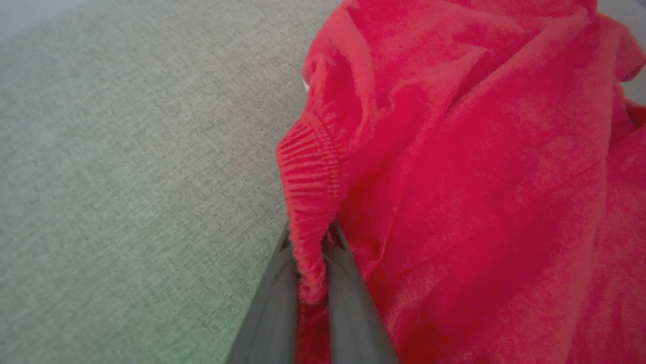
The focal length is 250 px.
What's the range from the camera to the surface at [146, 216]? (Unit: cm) 10.1
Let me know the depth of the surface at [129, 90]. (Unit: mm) 124
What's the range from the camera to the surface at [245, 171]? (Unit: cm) 11.3
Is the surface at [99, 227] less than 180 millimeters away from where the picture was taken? yep
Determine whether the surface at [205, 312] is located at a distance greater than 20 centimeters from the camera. nope
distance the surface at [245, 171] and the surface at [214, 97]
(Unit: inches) 1.8
